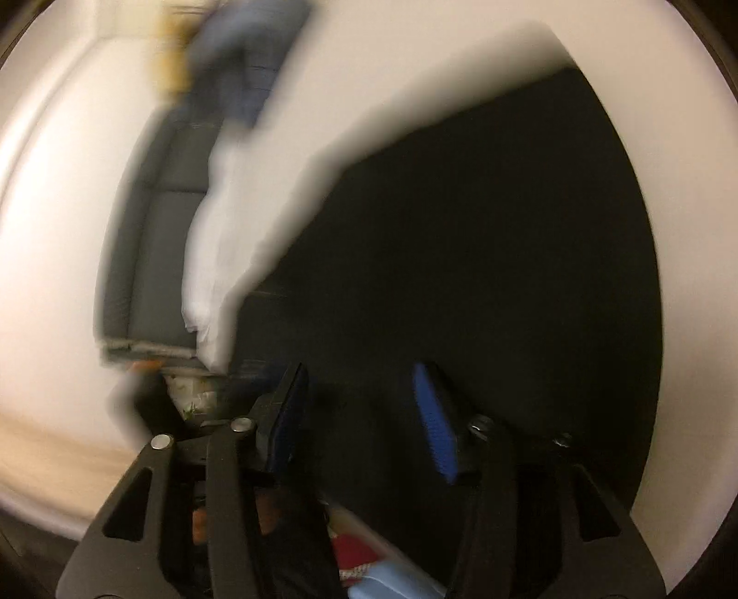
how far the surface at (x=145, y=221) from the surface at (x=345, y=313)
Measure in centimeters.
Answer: 174.6
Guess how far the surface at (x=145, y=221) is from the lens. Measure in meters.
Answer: 1.268
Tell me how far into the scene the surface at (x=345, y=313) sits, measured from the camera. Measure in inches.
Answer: 7.3
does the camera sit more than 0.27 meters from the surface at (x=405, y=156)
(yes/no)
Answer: no
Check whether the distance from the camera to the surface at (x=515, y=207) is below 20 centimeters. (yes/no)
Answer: yes
